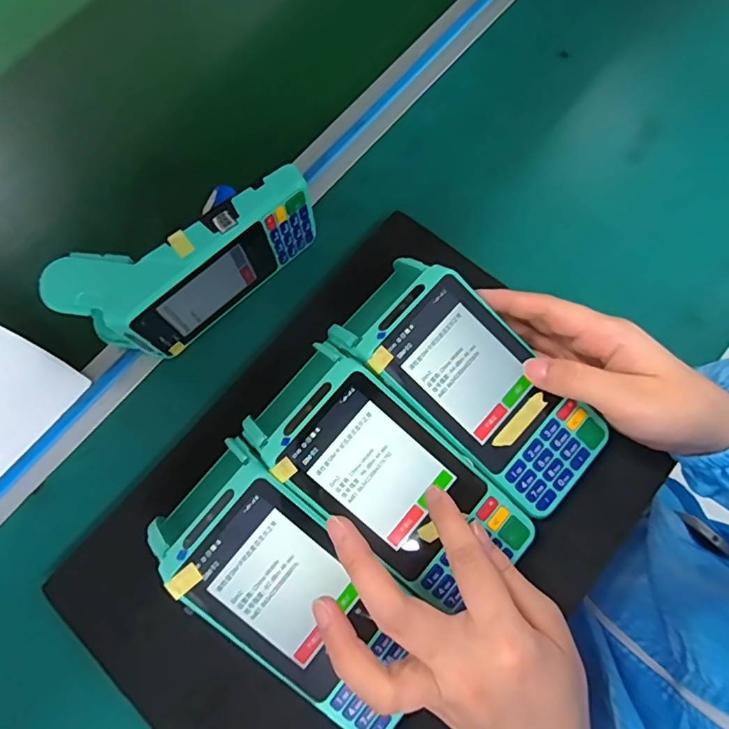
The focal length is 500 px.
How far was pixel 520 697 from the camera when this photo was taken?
0.211 meters

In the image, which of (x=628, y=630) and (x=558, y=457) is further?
(x=628, y=630)

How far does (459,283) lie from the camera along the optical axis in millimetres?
291

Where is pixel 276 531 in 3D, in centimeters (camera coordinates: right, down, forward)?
(-4.6, 8.8, 26.4)

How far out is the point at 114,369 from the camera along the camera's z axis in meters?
0.361

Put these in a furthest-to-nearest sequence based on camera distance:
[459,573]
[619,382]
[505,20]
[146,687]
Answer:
[505,20], [146,687], [619,382], [459,573]

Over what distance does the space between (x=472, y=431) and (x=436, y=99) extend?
282 mm

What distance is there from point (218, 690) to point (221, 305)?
0.783 feet

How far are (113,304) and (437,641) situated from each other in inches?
9.64

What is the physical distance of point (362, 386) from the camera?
274 mm

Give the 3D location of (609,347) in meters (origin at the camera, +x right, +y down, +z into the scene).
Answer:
(0.132, -0.009, 0.269)

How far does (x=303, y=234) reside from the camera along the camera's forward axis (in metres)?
0.359

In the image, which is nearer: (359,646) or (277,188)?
(359,646)

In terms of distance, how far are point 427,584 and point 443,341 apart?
0.135 metres

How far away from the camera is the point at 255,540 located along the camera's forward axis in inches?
10.28

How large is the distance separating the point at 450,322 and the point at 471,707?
188 millimetres

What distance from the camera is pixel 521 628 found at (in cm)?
21.5

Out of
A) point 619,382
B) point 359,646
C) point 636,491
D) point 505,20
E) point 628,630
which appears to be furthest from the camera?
point 505,20

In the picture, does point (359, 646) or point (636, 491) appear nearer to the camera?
point (359, 646)

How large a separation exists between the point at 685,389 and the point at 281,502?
0.216m

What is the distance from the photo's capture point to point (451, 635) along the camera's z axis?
21.4cm

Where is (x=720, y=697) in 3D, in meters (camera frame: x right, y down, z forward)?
(0.171, 0.160, 0.241)

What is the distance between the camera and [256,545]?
0.261 metres
